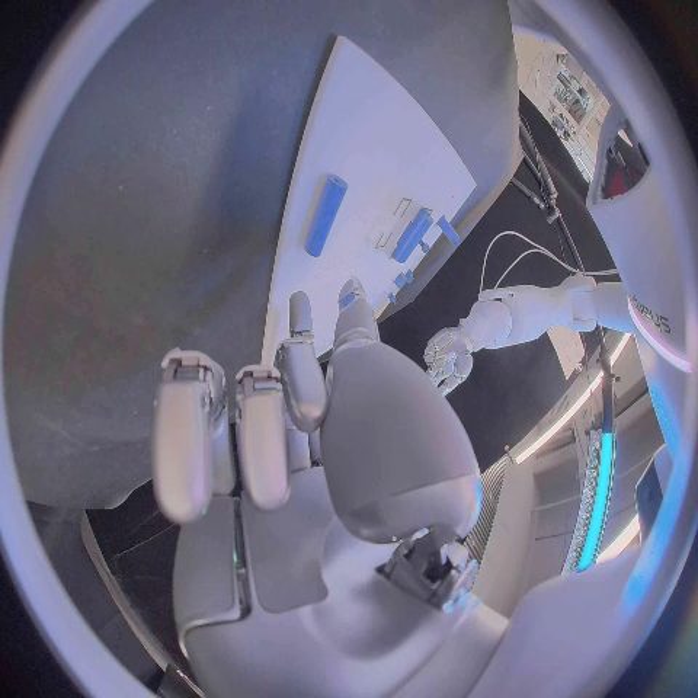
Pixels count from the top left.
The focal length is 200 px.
Question: Roughly how much farther back than the spot at pixel [170, 287] is the spot at pixel [323, 316] in millimetres?
Answer: around 190 mm

Question: Work out whether the spot at pixel [486, 400] or the bar at [326, 214] is the more distant one.
Answer: the spot at pixel [486, 400]

Question: how far away is the bar at [326, 214] from the spot at pixel [323, 316]
[millimetres]
Answer: around 167 mm

Question: Which one is more in the foreground, the spot at pixel [298, 258] or the spot at pixel [191, 314]?
Answer: the spot at pixel [191, 314]

Question: So how far away from us is the spot at pixel [506, 304] in this picture in millimetres?
Answer: around 361 mm

Question: From where this photo was taken, how far away is the spot at pixel [419, 173] in millimetres?
Answer: around 163 mm

